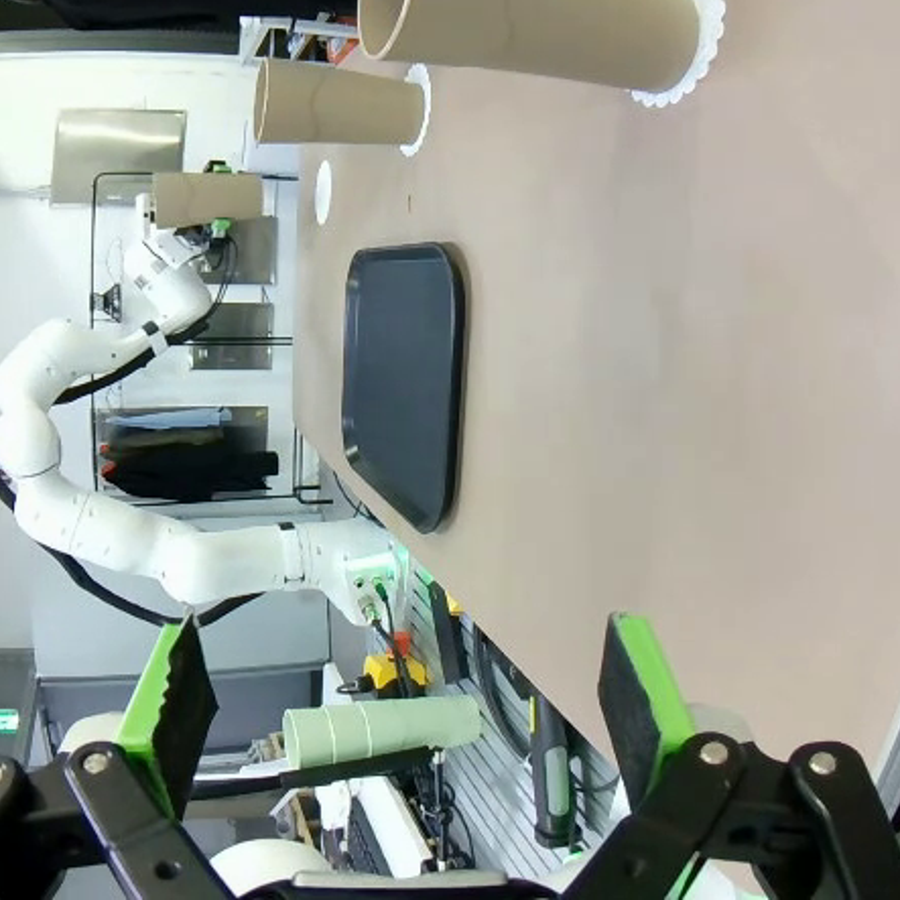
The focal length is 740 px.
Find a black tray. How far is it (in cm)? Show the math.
Location: (407, 301)
Endpoints: (397, 510), (407, 246)
Size in the image = √((407 − 397)² + (510 − 246)²) = 264 px
Actual size ≈ 26.3 cm
Distance from the camera = focal length × actual size ÷ size in the image = 740 × 26.3 ÷ 264 = 73.7 cm
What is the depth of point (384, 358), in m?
0.796
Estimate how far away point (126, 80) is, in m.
3.938
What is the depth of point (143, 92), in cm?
398.5
